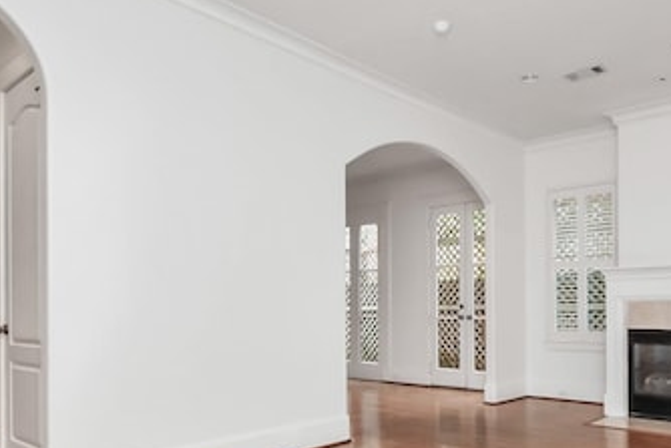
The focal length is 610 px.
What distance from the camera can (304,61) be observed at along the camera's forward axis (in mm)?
4807

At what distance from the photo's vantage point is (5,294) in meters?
4.18

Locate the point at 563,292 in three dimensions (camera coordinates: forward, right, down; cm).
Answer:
(668, 262, 78)

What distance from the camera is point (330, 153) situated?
491 centimetres

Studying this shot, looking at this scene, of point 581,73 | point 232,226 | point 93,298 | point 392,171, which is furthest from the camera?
point 392,171

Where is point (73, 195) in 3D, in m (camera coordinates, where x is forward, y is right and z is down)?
(3.59, -1.38, -0.13)

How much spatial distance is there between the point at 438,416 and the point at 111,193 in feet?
11.9

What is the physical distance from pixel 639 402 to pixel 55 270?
15.9 feet

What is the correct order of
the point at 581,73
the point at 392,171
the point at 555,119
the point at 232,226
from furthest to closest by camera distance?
the point at 392,171, the point at 555,119, the point at 581,73, the point at 232,226

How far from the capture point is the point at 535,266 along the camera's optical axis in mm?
6958

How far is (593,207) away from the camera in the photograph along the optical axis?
21.3 feet

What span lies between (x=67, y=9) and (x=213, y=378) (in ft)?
7.38

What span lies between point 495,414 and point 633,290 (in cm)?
182

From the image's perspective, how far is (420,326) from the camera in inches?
324

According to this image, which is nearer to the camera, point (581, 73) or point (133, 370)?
point (133, 370)

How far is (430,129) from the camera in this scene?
5876 millimetres

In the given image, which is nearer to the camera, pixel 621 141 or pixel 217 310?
pixel 217 310

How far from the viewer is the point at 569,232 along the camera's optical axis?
22.0 feet

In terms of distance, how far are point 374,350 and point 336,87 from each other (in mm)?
4873

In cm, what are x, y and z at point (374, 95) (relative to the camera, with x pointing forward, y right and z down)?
(533, 36, -107)

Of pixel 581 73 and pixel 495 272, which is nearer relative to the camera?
pixel 581 73

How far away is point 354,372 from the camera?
916 cm

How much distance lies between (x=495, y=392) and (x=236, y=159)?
3.88 metres
